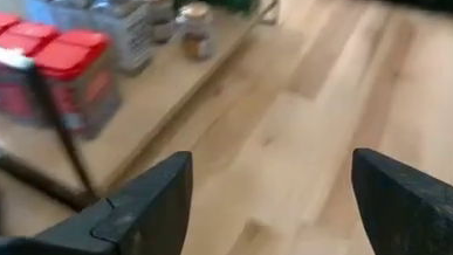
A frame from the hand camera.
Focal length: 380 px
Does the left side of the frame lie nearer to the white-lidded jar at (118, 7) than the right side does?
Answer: yes
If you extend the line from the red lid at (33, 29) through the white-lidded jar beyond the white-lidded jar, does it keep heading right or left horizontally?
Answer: right
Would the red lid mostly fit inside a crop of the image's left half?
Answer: yes
